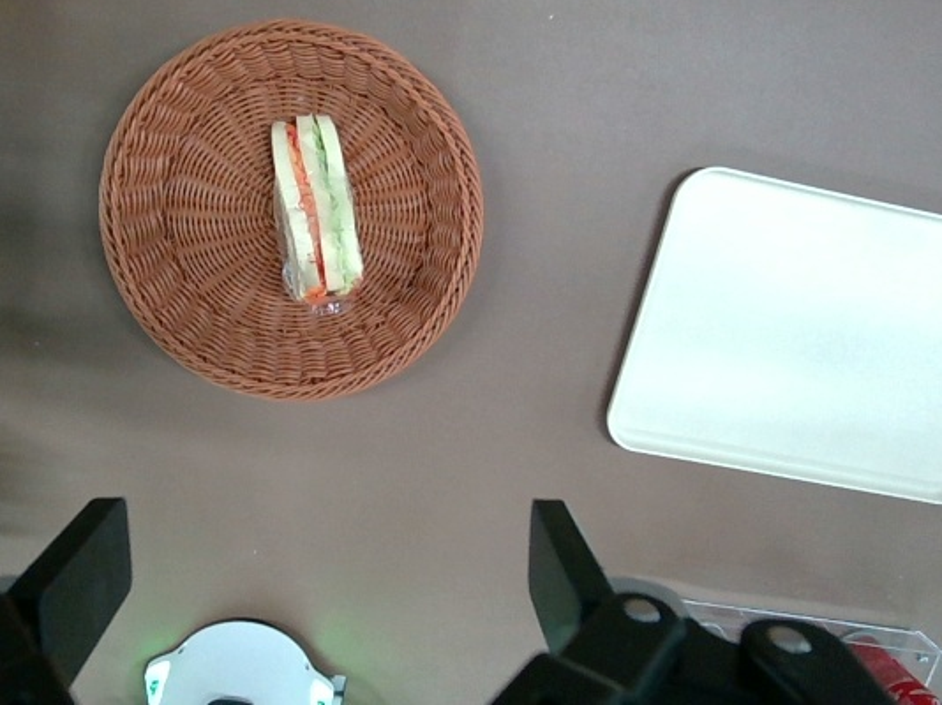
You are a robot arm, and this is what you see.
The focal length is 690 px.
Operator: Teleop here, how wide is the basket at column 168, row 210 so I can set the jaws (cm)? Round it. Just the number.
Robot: 30
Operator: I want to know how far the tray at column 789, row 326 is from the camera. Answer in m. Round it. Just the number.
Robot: 0.62
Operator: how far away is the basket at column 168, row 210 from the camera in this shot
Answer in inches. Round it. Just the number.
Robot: 22
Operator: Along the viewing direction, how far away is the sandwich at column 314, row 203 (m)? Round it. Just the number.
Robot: 0.50
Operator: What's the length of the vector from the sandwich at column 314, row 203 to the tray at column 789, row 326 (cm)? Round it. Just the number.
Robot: 44
